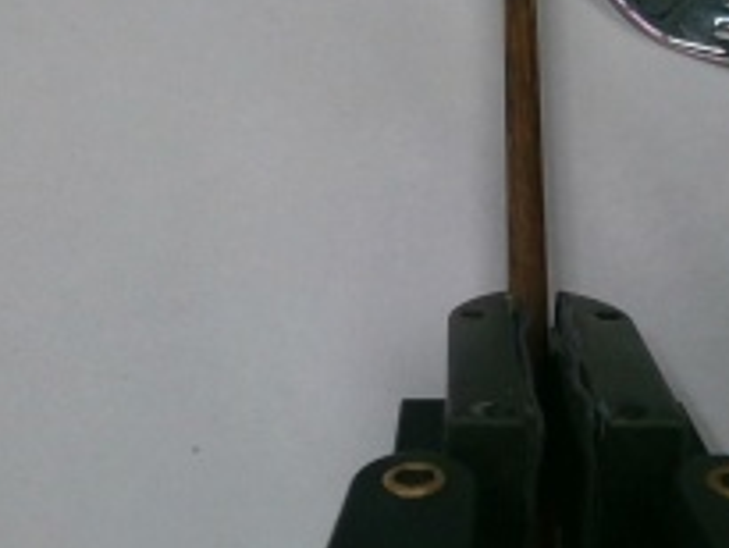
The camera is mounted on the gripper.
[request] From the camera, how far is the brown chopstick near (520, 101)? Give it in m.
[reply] 0.122
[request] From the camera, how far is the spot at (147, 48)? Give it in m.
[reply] 0.140
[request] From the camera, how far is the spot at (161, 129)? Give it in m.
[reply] 0.133
